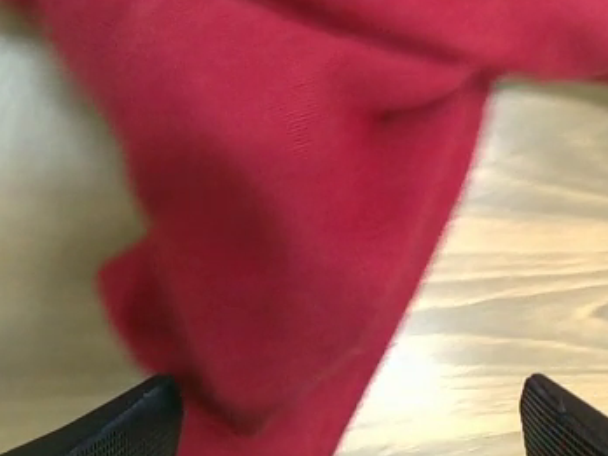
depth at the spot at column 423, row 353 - 23 cm
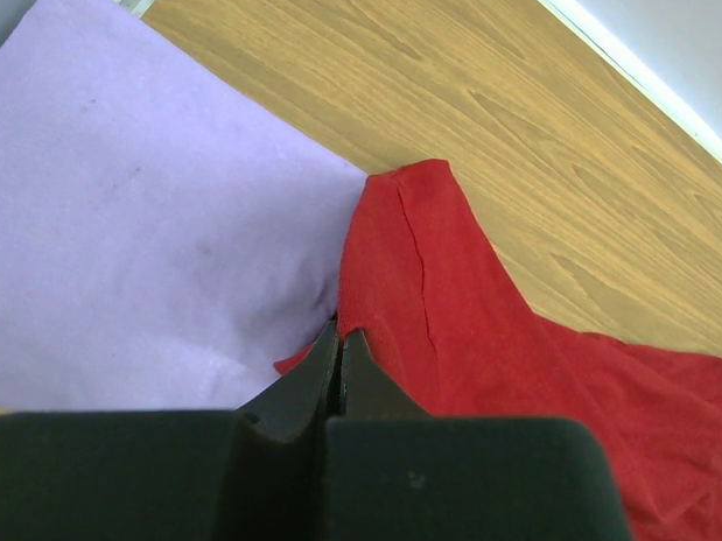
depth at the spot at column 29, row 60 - 26 cm
